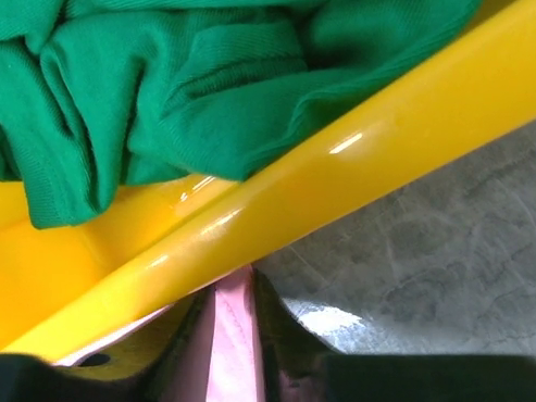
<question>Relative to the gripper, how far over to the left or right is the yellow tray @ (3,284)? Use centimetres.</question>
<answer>Roughly 8.4 cm to the left for the yellow tray.</answer>
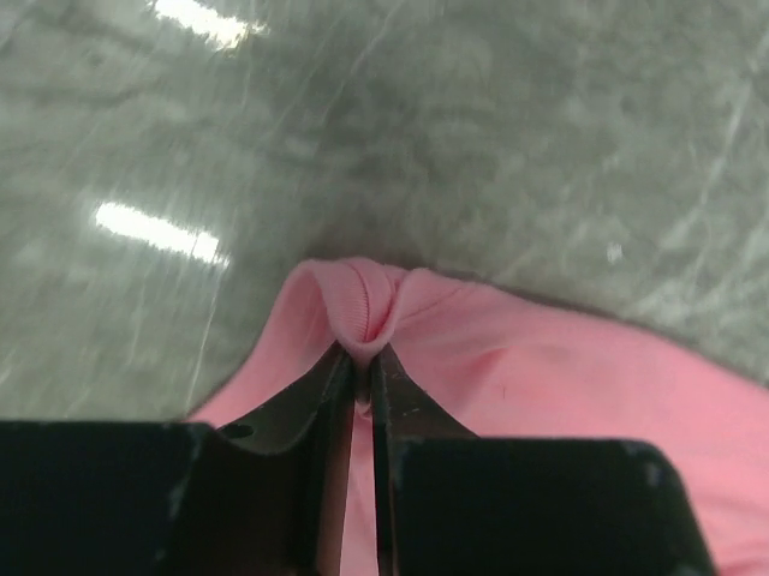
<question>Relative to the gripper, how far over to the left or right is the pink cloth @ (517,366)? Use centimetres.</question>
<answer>Roughly 6.0 cm to the right for the pink cloth.</answer>
